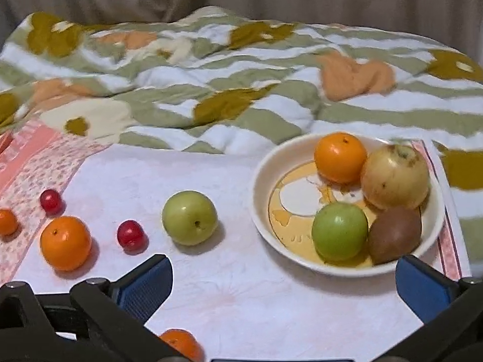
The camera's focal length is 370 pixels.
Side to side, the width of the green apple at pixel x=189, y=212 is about 54 mm.
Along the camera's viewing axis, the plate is 425 mm out.
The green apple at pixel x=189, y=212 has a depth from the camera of 341 mm.
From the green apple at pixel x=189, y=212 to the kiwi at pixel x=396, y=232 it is 189 mm.
